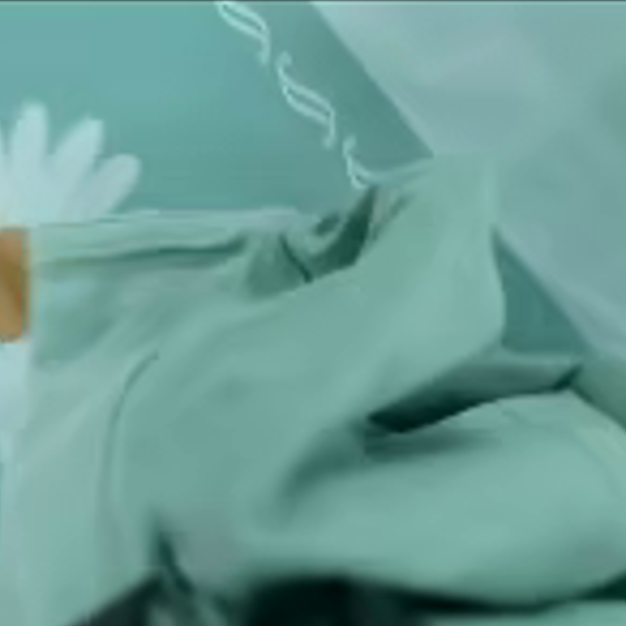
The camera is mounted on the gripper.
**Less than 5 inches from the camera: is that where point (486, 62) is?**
No.

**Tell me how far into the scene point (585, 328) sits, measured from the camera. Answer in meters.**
Roughly 0.278 meters.

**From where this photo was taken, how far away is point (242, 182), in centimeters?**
Roughly 30.7 centimeters.

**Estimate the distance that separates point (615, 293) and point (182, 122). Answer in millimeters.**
Roughly 140 millimeters.

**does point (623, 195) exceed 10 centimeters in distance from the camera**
Yes.

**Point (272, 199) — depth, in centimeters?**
Roughly 30.4 centimeters.

